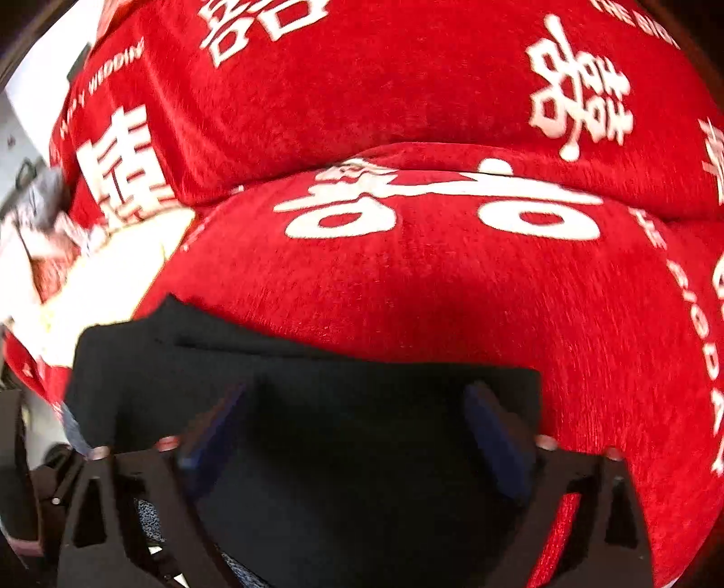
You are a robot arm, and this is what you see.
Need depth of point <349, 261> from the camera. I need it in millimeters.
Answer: approximately 227 millimetres
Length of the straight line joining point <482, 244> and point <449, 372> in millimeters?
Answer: approximately 118 millimetres
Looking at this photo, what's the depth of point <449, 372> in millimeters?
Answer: approximately 136 millimetres
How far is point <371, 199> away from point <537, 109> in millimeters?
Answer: approximately 249 millimetres
